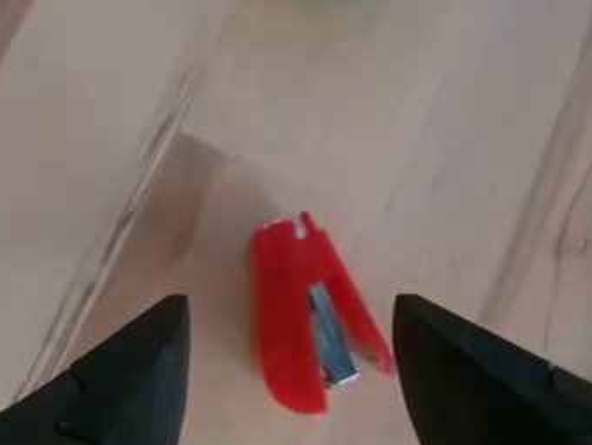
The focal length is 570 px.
**What move in the plane perpendicular to the gripper's axis makes the tool tip face the small red plastic stapler at (315,333) head-on?**
right 0.3cm; down 0.6cm

